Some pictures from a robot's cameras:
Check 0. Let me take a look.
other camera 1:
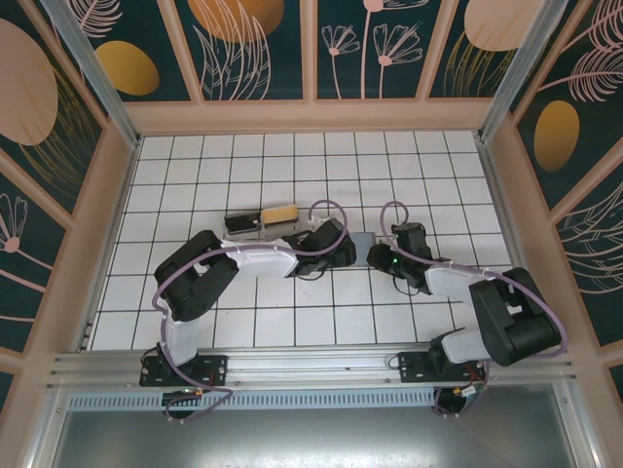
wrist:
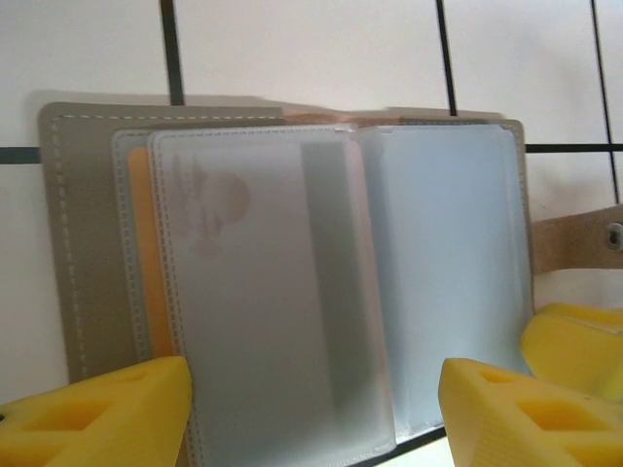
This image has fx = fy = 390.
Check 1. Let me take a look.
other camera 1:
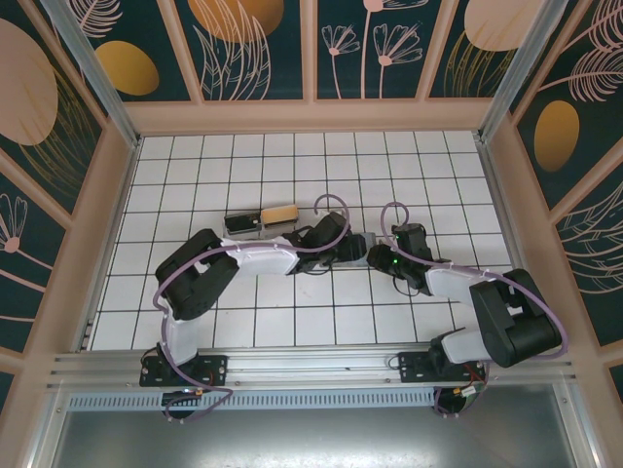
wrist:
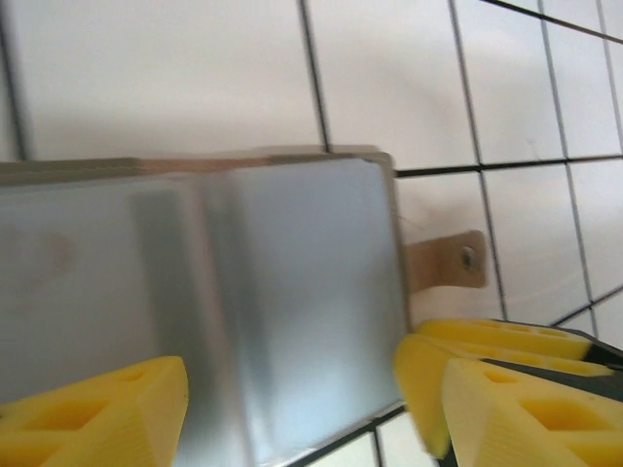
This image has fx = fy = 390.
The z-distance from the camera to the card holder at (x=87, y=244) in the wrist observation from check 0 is 9cm.
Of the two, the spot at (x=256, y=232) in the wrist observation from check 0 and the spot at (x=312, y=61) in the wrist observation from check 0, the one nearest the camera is the spot at (x=256, y=232) in the wrist observation from check 0.
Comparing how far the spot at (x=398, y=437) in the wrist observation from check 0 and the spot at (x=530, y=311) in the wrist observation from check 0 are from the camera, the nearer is the spot at (x=398, y=437) in the wrist observation from check 0.
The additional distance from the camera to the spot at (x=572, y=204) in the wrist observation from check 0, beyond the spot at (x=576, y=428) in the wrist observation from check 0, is 10cm.
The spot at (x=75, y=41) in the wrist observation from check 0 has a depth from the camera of 9cm.
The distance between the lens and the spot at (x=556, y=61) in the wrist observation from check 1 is 26cm.
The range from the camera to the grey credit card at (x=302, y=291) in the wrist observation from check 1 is 13cm.
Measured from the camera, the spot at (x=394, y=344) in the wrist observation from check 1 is 15cm away.
